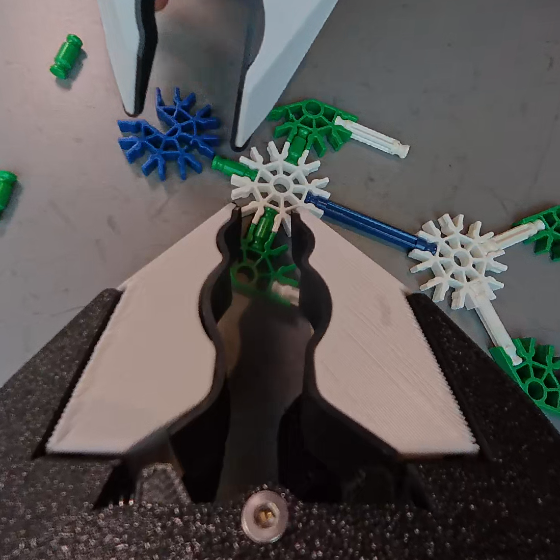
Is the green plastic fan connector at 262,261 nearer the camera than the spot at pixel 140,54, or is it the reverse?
spot at pixel 140,54
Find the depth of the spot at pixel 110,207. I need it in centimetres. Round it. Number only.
15
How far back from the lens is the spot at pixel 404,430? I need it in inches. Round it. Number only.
3
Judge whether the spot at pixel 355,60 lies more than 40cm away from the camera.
no
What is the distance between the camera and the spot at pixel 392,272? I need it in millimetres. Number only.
163
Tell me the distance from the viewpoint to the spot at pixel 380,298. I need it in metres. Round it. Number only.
0.10
